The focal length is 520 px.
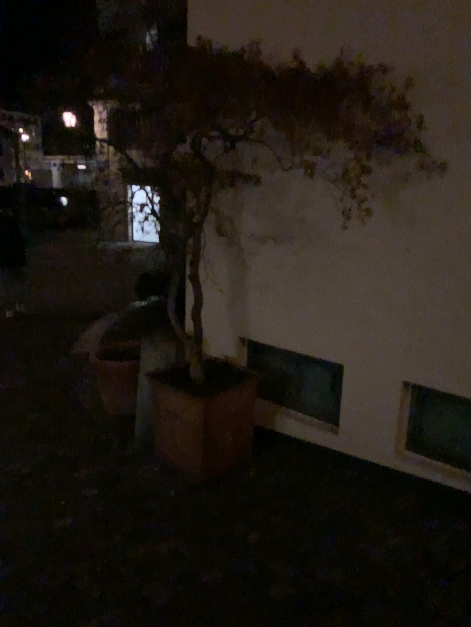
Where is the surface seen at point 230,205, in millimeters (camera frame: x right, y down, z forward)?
(-24, -612, 3127)

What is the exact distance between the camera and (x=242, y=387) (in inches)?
114

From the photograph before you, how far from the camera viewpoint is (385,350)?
269 centimetres

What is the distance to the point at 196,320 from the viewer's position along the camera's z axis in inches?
129

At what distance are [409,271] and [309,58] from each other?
4.06 feet

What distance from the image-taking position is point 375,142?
2494 mm

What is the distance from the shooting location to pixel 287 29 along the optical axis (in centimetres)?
275

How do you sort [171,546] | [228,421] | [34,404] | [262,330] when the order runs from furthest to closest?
[34,404] > [262,330] > [228,421] > [171,546]

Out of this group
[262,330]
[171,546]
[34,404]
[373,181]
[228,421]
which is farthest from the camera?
[34,404]

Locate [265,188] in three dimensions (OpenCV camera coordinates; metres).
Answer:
(0.18, -0.69, 3.02)

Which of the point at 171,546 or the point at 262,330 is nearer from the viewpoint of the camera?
the point at 171,546

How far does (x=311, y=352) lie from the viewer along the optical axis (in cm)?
299

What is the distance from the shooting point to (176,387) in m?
2.80

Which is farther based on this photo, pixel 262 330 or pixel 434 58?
pixel 262 330

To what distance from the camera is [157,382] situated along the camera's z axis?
2.89 m

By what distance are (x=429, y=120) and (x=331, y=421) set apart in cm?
170

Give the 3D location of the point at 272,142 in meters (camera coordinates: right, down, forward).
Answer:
(0.14, -0.62, 1.93)

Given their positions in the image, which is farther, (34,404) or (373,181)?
(34,404)

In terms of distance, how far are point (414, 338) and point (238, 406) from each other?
1.02m

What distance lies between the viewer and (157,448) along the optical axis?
3.10 meters

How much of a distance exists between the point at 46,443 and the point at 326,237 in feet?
7.33

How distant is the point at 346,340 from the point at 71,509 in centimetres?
169

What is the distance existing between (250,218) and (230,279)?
0.40 meters
